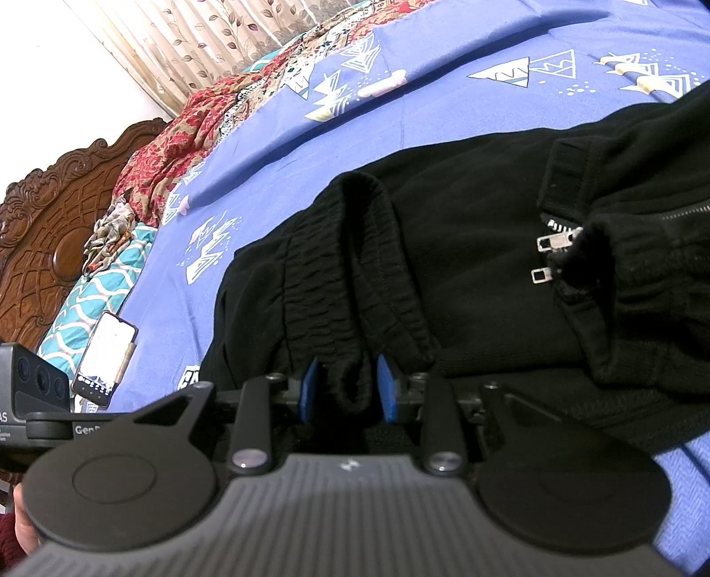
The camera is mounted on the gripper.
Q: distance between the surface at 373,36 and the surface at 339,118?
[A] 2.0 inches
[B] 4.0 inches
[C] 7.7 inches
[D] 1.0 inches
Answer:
C
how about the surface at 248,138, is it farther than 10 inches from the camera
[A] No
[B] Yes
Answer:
B
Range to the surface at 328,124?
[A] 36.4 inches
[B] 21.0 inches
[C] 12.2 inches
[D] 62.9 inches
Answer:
B
